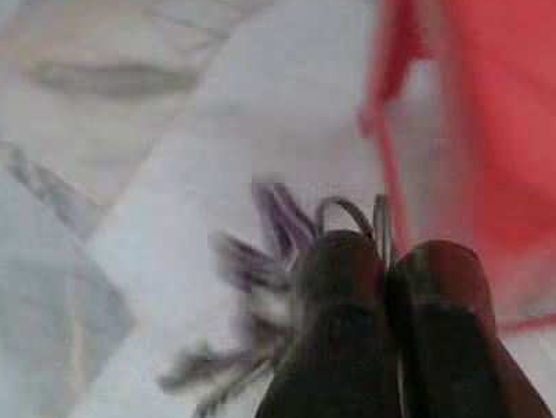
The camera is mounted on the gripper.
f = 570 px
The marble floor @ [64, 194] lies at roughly 800 millimetres from the camera.
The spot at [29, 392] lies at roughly 724 millimetres from the camera.
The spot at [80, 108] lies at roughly 849 millimetres from the camera.
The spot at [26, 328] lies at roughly 748 millimetres from the camera.
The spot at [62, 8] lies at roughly 907 millimetres from the camera.
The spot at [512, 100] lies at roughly 248 millimetres from the camera.
